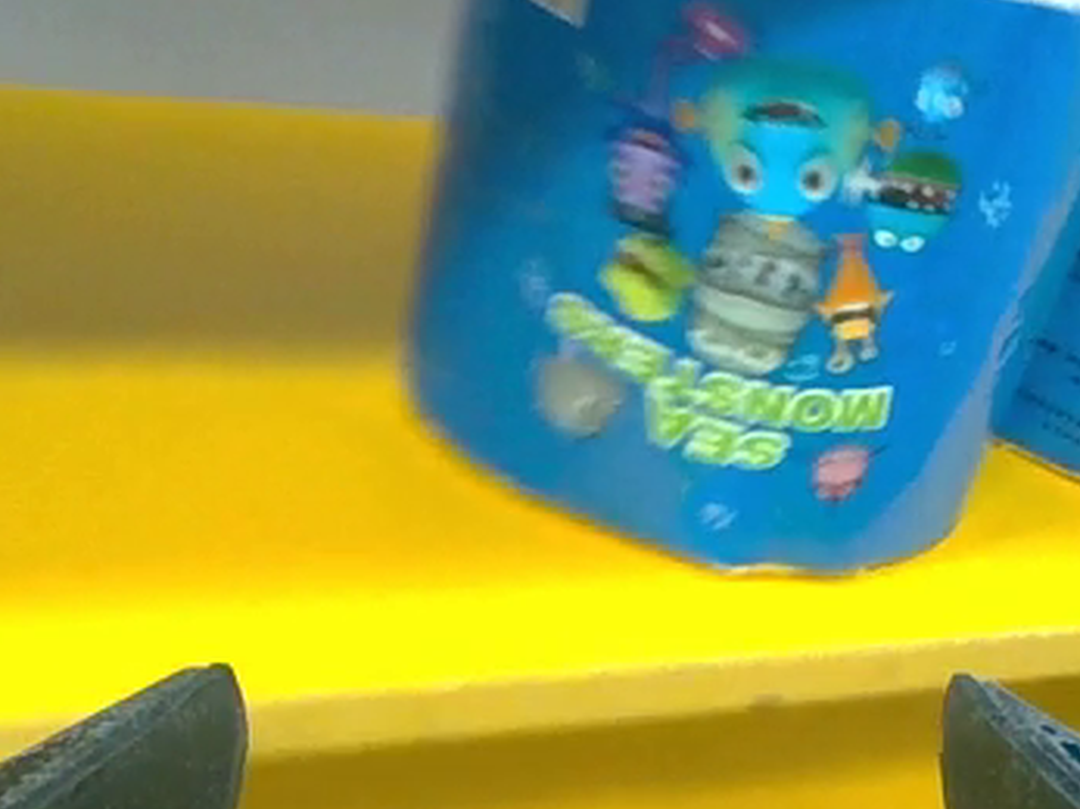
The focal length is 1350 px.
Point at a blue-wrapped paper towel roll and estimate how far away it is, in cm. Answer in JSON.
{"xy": [813, 54], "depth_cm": 17.4}
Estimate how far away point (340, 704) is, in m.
0.190
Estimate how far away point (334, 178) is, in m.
0.311
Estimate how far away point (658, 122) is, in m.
0.186
